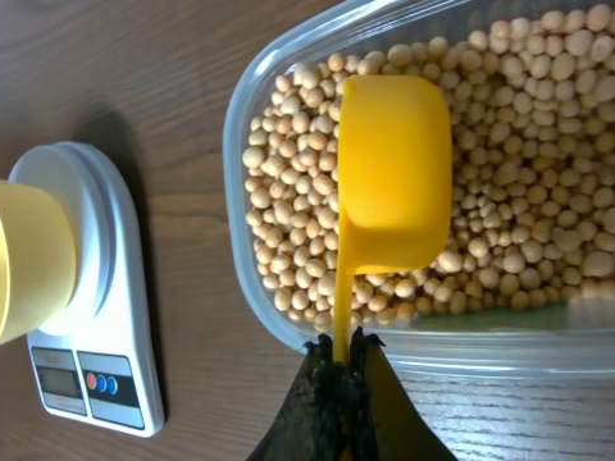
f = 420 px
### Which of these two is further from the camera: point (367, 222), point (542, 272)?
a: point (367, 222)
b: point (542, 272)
b

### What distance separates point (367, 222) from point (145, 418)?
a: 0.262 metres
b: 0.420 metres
a

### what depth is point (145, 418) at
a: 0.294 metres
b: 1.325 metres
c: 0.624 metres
a

